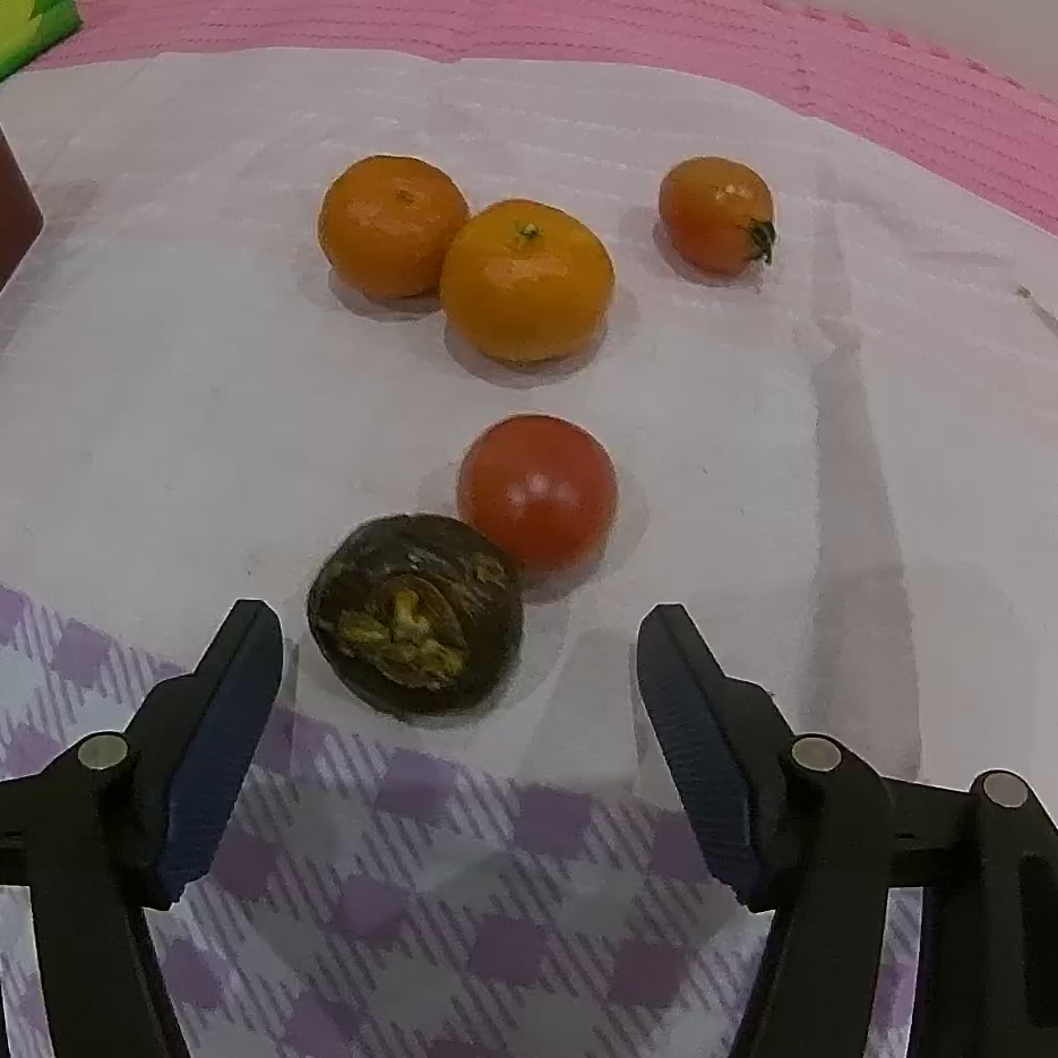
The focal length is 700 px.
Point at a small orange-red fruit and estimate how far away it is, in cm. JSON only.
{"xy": [715, 216], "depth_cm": 16.7}
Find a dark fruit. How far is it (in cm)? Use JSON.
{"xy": [415, 635], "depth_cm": 10.7}
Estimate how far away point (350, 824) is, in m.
0.11
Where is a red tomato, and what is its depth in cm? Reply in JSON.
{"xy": [540, 493], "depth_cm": 12.0}
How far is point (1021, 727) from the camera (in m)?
0.11
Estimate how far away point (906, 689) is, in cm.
11.5
